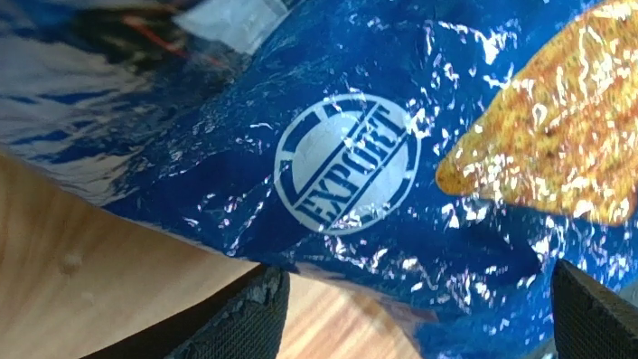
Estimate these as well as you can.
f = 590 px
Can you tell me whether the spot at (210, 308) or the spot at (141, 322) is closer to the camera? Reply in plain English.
Comparing the spot at (210, 308) with the spot at (141, 322), the nearer to the camera is the spot at (210, 308).
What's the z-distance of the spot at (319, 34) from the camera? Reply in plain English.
The camera is separated from the spot at (319, 34) by 4.0 inches.
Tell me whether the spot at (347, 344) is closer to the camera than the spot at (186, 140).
nope
